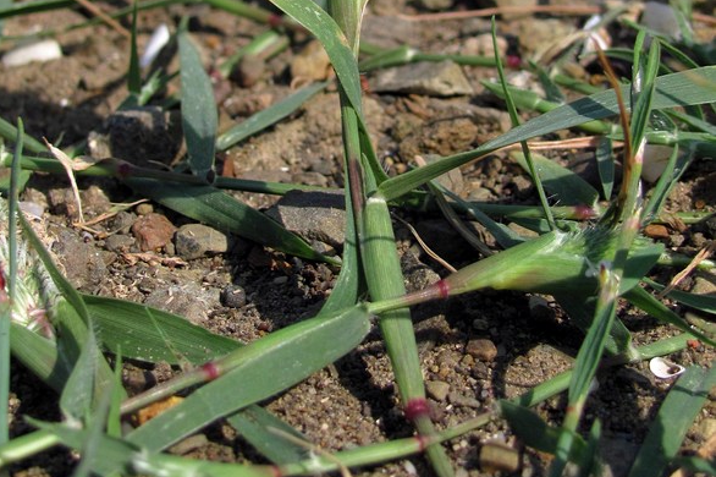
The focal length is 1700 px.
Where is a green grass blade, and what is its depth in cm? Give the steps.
Pixel: (259, 376)
Endpoints: (132, 444), (367, 312)
Size in pixels = sqrt((367 - 132)^2 + (444 - 312)^2) = 270 px
Physical size: about 2.5 cm
Depth = focal length * physical size / size in pixels = 1700 * 2.5 / 270 = 15.7 cm
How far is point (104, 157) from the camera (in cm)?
19.5
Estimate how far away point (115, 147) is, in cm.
19.8
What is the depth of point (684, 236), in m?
0.182
